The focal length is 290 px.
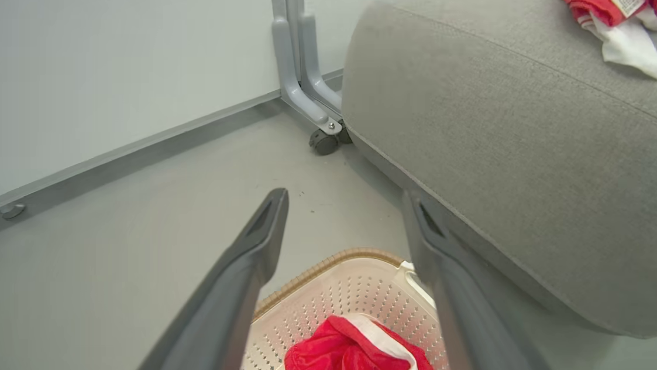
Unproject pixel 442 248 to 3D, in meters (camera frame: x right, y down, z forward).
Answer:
(0.033, 0.018, 0.081)

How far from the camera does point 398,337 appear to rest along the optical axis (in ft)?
1.193

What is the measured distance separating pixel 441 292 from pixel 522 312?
0.466 m

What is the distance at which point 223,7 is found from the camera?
525 mm

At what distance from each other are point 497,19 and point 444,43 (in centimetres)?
6.3

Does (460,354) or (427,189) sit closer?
(460,354)

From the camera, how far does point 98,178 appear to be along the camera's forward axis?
60.6 cm

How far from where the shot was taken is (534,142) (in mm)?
286

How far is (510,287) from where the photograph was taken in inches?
17.65

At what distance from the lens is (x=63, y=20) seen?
0.400m

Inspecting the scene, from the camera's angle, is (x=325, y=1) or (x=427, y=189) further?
(x=325, y=1)

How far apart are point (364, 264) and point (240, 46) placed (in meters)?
0.506

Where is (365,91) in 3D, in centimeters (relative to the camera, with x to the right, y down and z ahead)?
(6.2, -15.3, 46.6)

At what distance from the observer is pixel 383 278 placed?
34.4 centimetres

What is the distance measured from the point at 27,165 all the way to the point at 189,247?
12.01 inches

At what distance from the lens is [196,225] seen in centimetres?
53.2

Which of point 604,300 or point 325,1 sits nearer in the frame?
point 604,300

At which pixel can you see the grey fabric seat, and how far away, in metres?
(518,157), 0.304 metres
